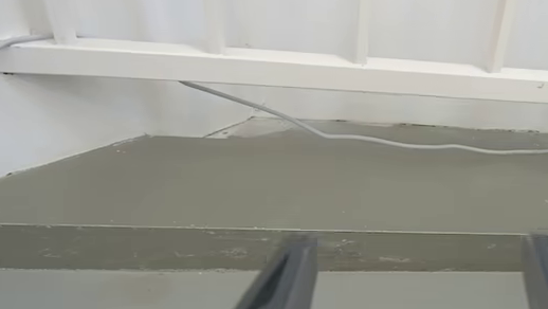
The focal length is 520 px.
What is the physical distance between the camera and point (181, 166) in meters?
0.859

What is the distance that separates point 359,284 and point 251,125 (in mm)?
376

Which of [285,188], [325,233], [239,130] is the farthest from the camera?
[239,130]

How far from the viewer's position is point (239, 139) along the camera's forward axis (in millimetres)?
929

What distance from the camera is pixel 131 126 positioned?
0.934 m

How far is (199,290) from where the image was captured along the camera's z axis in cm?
72.6

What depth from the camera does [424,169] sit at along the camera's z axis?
836 millimetres

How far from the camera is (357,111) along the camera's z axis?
1005mm

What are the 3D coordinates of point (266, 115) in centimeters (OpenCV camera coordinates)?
(-1.1, -6.9, 98.4)

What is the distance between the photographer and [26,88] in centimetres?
80.6

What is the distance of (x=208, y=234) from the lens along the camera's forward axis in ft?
2.378

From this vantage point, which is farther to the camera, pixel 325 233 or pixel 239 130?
pixel 239 130

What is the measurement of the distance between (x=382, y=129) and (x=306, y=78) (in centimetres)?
29.0

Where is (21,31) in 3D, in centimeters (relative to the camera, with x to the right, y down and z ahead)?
(-31.5, -15.4, 77.1)

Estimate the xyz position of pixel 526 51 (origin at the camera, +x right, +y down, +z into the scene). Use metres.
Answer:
(0.473, -0.203, 0.940)

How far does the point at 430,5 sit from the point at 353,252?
480 millimetres

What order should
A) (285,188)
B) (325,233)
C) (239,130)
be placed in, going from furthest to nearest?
1. (239,130)
2. (285,188)
3. (325,233)

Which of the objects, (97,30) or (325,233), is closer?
(325,233)

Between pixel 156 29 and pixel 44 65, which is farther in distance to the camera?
pixel 156 29

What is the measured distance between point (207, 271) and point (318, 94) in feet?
1.337

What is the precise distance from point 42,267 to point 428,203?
0.543 m

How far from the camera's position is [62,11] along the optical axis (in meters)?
0.748

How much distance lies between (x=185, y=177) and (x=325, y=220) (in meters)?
0.231
